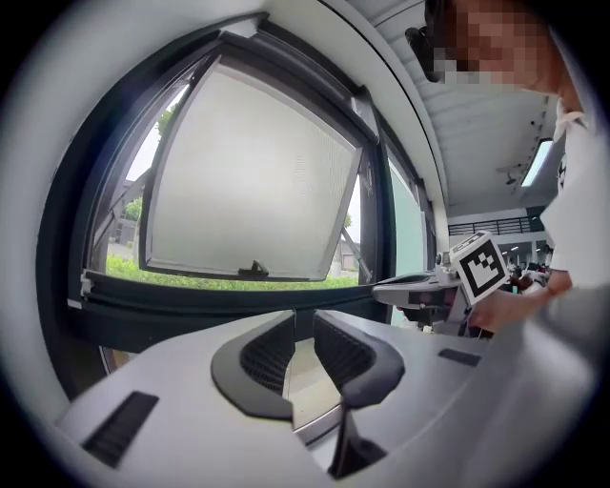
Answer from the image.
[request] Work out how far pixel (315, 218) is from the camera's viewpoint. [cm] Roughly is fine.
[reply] 69
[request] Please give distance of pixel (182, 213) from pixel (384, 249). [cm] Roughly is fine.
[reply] 78
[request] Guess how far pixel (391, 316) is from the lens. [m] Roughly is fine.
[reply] 0.54
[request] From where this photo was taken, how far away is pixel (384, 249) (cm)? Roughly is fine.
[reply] 57
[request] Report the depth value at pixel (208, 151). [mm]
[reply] 380
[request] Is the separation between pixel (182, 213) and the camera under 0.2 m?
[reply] No
